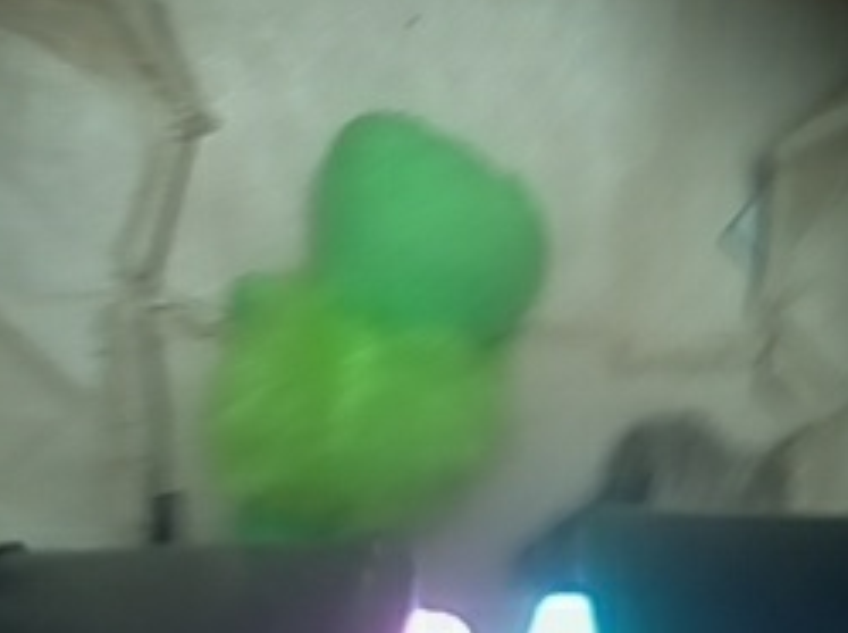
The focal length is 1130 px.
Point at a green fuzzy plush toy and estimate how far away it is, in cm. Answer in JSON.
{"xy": [359, 386], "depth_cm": 16.1}
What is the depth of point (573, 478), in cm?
19.3
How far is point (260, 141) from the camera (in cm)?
18.8
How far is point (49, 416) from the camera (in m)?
0.184
